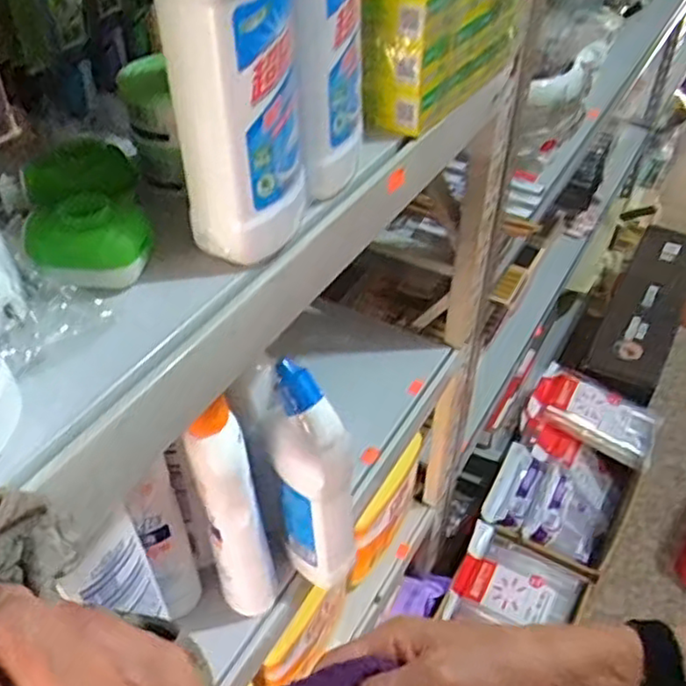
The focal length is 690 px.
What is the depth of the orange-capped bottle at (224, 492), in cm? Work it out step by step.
Endpoints: (207, 408), (262, 615)
Actual size ≈ 17.3 cm
Apparent size = √((262 − 207)² + (615 − 408)²) = 214 px
Distance = focal length × actual size / apparent size = 690 × 17.3 / 214 = 55.8 cm
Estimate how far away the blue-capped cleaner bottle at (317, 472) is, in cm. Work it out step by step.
Endpoints: (289, 359), (327, 588)
Actual size ≈ 19.6 cm
Apparent size = √((327 − 289)² + (588 − 359)²) = 232 px
Distance = focal length × actual size / apparent size = 690 × 19.6 / 232 = 58.3 cm
